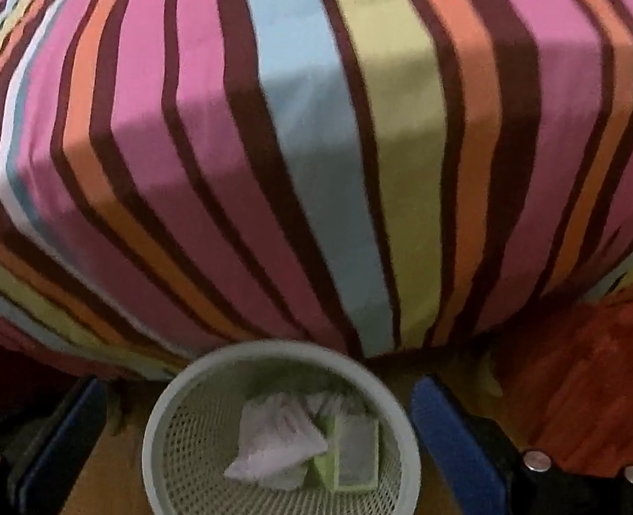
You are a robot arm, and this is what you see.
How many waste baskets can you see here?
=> There is one basket.
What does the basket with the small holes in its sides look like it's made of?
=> It looks like it's made of plastic.
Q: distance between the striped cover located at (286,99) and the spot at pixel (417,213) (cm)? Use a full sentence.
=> The 3D distance between the striped cover located at (286,99) and the spot at pixel (417,213) comes to 9.0 cm.
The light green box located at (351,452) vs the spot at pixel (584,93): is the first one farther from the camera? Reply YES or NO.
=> YES.
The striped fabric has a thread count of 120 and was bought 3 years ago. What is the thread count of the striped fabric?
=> 120
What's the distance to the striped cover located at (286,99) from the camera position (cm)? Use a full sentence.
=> The distance from the camera to the striped cover located at (286,99) is 14.6 cm.
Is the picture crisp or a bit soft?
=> A bit soft and grainy.
